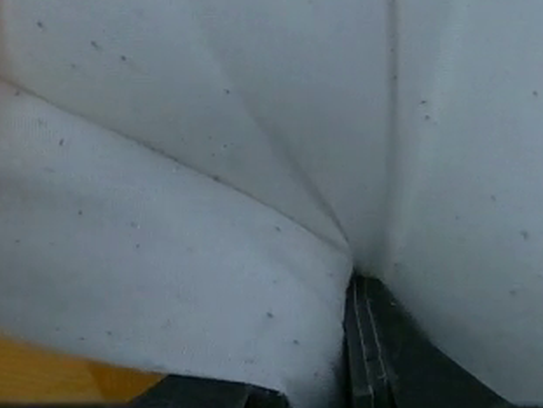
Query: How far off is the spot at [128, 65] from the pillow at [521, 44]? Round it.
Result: That's roughly 6 cm.
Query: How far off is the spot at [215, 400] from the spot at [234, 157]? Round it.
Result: That's roughly 5 cm.
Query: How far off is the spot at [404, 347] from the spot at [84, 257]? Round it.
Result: That's roughly 5 cm.
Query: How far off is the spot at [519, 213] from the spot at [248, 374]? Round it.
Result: That's roughly 6 cm.
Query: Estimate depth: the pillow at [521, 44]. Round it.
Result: That's 11 cm.
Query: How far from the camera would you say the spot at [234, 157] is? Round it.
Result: 11 cm, roughly.
